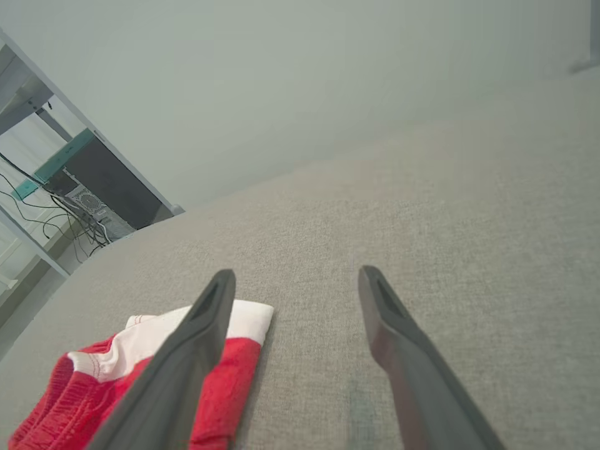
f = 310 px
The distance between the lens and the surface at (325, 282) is 21.7 cm.
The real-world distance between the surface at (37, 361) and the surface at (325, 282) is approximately 43.6 cm.
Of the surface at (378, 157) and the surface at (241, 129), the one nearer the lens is the surface at (378, 157).
